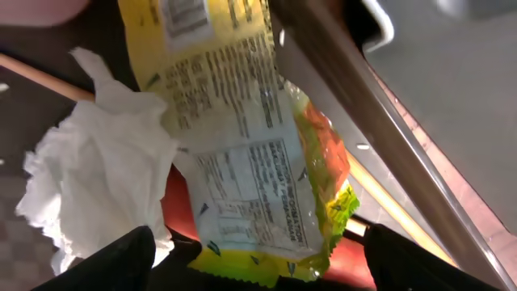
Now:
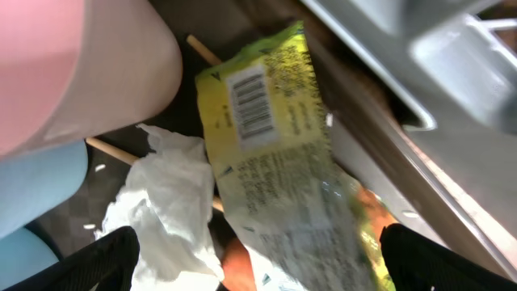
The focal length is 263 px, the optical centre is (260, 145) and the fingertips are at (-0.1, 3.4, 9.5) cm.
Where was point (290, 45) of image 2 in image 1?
out of view
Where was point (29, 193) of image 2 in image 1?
out of view
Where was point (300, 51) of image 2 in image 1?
out of view
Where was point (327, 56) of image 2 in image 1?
out of view
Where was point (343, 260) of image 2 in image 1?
[284, 175]
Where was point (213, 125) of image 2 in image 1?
[137, 23]
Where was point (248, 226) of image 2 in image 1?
[181, 147]
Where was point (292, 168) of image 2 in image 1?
[228, 71]
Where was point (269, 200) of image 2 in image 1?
[202, 112]
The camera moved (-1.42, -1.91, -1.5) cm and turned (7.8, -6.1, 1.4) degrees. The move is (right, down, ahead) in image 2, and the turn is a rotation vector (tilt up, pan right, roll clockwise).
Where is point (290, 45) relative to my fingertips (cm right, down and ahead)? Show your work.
In image 1: out of view, so can't triangulate
Estimated depth ≈ 9.3 cm
Right of the camera = (x - centre x) × depth / focal length = (290 - 260) × 9.3 / 263 = 1.1 cm
Down from the camera = (y - centre y) × depth / focal length = (45 - 145) × 9.3 / 263 = -3.5 cm
Offset = (right, down, depth) - fingertips = (1.1, -3.5, 9.3) - (-0.1, 3.4, 9.5) = (1.2, -6.9, -0.2) cm
Between the fingers? no
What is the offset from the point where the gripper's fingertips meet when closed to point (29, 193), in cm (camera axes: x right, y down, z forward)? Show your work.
In image 1: out of view, so can't triangulate
Estimated depth ≈ 11.6 cm
Right of the camera = (x - centre x) × depth / focal length = (29 - 260) × 11.6 / 263 = -10.2 cm
Down from the camera = (y - centre y) × depth / focal length = (193 - 145) × 11.6 / 263 = 2.1 cm
Offset = (right, down, depth) - fingertips = (-10.2, 2.1, 11.6) - (-0.1, 3.4, 9.5) = (-10.1, -1.3, 2.1) cm
Between the fingers? no
